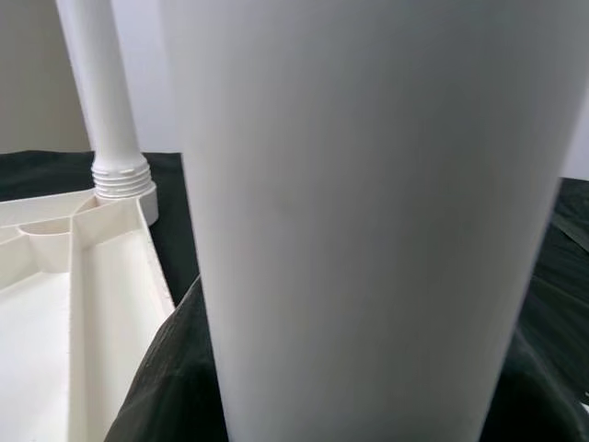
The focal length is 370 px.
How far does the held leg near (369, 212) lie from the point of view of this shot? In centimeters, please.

It's roughly 4.5 centimeters from the lens.

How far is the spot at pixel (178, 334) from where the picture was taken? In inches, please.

Maybe 2.4 inches.

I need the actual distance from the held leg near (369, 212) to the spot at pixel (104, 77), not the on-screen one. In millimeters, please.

Approximately 352 millimeters.

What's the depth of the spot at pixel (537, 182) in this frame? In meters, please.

It's roughly 0.051 meters from the lens.

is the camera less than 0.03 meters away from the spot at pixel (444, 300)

nope

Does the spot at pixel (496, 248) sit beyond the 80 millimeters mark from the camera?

nope

